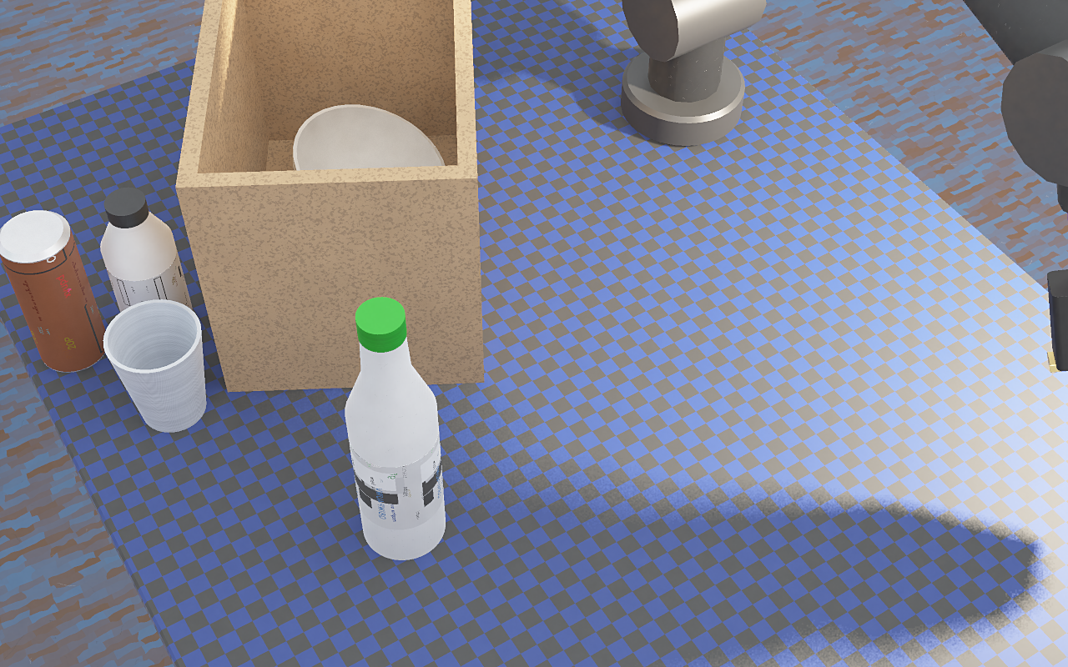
**Question:** Depth reading at the bottle at (140, 253)? A rough figure will do.
**Answer:** Around 1060 millimetres.

**Question:** Depth reading at the can? A rough figure will do.
**Answer:** Around 1049 millimetres.

**Question:** Depth reading at the cup at (157, 347)? A rough figure will do.
**Answer:** Around 1086 millimetres.

